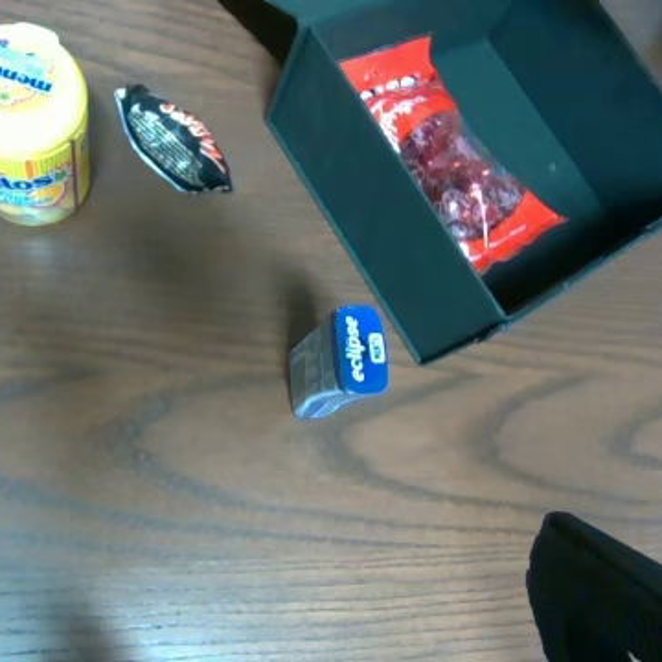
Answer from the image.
Where would you grab the lid @ x=15, y=89, its left or right side, to pull it out toward the nearest side edge of the image? Answer: Left
A person stands across from the camera looking straight at it. To that person, is the black snack packet @ x=170, y=138 on the right or left side of the lid @ x=15, y=89? Answer: Left
If this photo were flipped top-to-bottom, on which side of centre would the black snack packet @ x=170, y=138 be: right or left? Answer: Left
